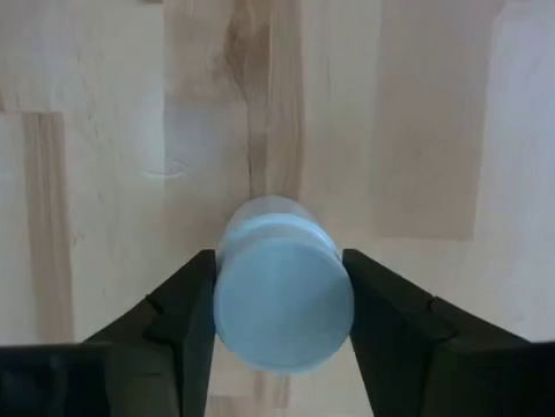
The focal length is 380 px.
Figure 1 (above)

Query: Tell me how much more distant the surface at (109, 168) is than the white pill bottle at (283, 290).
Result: 2.7 in.
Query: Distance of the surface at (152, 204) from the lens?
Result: 6.4 in.
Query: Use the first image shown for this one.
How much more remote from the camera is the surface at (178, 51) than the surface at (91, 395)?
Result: 4.7 in.
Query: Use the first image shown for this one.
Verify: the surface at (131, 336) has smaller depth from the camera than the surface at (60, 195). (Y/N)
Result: Y.
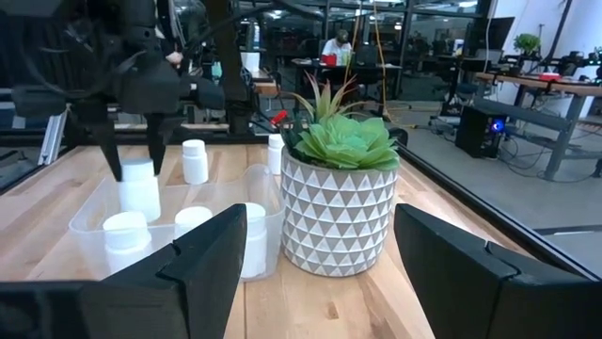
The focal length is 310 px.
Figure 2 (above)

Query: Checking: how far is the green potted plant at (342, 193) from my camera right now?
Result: 11.7 in.
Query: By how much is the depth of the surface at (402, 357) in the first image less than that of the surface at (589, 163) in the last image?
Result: 127.2 in.
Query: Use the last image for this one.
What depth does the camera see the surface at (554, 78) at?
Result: 105.9 in.
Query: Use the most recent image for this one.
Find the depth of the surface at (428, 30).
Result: 160.4 in.
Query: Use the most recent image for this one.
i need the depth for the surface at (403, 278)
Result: 13.4 in.
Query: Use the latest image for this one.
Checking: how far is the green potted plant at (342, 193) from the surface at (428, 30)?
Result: 179.0 in.
